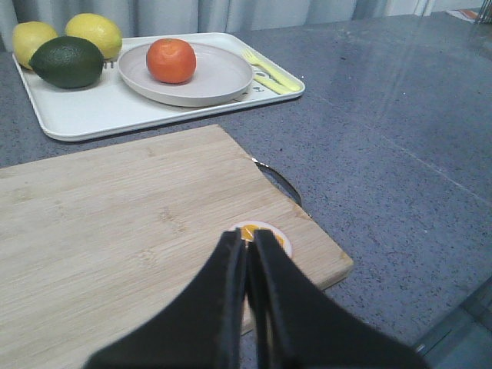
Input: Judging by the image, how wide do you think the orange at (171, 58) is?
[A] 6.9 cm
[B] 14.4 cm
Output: A
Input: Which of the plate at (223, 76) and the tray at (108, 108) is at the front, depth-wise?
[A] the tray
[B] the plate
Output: A
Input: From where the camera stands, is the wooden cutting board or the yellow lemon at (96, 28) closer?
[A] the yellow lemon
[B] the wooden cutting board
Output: B
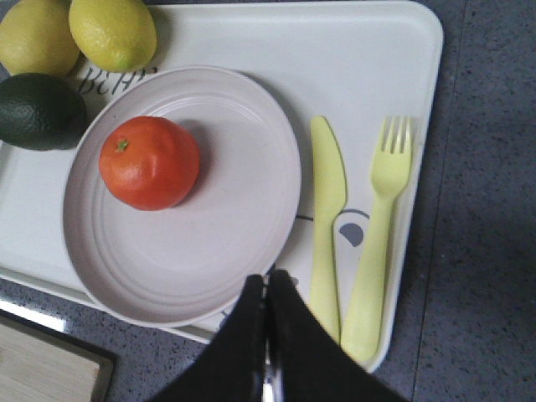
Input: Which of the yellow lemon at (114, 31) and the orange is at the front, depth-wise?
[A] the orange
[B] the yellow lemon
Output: A
